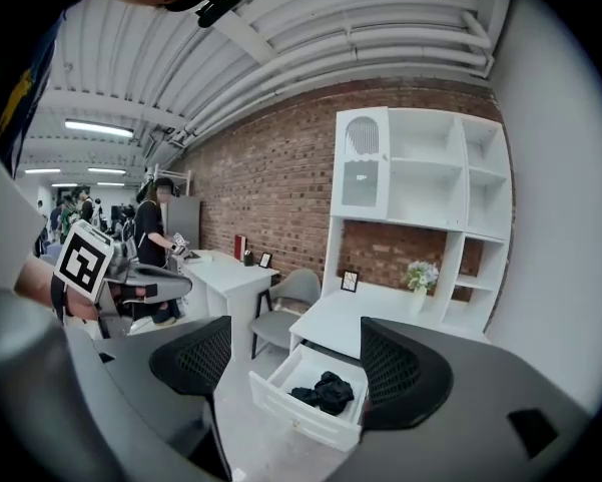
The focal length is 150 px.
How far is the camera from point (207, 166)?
77.05 inches

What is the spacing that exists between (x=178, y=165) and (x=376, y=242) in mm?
3922

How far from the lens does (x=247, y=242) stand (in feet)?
5.30

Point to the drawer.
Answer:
(280,407)

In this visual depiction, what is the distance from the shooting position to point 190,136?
1796 mm

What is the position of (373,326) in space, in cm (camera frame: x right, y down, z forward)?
(4.1, 4.8, 7.5)

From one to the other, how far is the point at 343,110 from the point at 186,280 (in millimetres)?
1512

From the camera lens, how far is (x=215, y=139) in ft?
6.09

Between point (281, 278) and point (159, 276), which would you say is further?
point (281, 278)

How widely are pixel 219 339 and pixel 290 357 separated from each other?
0.66m

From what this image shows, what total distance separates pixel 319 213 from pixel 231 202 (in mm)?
1121

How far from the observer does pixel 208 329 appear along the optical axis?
6.6 cm

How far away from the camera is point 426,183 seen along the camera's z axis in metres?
0.77

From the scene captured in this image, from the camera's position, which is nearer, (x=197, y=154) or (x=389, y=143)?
(x=389, y=143)

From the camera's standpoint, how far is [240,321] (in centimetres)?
104.4

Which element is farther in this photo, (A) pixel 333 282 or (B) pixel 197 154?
(B) pixel 197 154

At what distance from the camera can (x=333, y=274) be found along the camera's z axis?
3.340 feet

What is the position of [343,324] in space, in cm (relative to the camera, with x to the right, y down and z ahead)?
(20.1, 39.4, 65.5)
